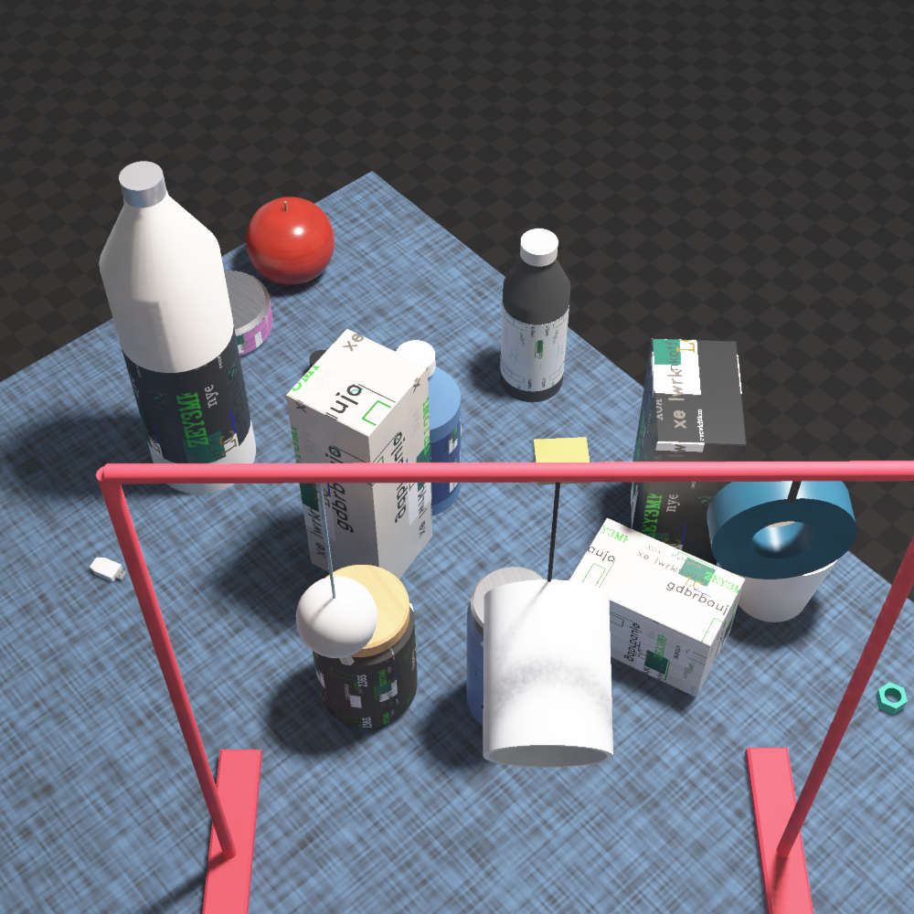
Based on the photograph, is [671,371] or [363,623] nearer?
[363,623]

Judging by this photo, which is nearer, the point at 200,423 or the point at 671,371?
the point at 671,371

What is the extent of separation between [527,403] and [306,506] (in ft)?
0.85

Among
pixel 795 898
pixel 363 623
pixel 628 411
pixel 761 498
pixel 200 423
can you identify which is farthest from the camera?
pixel 628 411

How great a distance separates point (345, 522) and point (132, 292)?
9.08 inches

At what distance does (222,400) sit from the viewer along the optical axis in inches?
44.59

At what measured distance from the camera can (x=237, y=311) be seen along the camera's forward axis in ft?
4.23

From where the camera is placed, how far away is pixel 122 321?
1.06m

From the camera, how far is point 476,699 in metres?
1.05

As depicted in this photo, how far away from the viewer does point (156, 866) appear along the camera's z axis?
3.310ft

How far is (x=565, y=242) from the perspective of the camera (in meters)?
2.52

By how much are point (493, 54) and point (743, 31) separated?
1.676 ft

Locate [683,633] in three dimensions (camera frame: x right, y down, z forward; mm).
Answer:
(163, 127, 1034)

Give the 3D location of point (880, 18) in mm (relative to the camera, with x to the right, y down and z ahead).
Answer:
(861, -891, 2915)

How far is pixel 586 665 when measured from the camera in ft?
2.35

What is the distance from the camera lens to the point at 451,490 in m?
1.18

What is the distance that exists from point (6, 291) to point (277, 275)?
128.8cm
